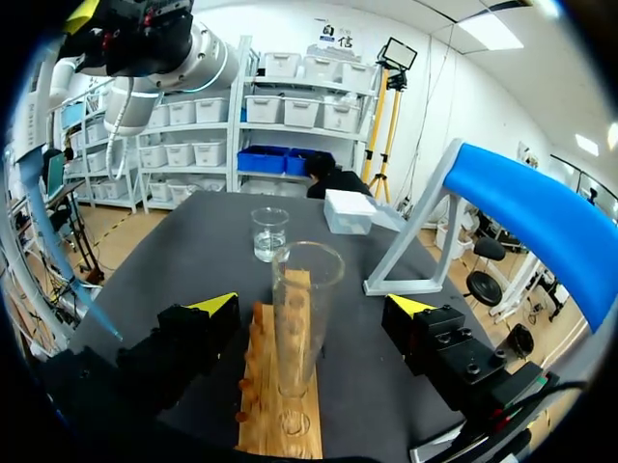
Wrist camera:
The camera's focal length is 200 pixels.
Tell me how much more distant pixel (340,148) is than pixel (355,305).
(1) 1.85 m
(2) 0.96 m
(1) 1.85 m
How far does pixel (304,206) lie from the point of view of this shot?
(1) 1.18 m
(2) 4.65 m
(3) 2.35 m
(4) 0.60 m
(4) 0.60 m
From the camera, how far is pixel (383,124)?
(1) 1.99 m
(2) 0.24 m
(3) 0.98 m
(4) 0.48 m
(1) 1.99 m
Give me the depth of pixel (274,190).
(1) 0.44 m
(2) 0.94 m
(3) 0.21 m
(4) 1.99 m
(4) 1.99 m
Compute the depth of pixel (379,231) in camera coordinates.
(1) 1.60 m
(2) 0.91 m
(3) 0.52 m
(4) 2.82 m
(3) 0.52 m
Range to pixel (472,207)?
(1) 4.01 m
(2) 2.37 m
(2) 2.37 m
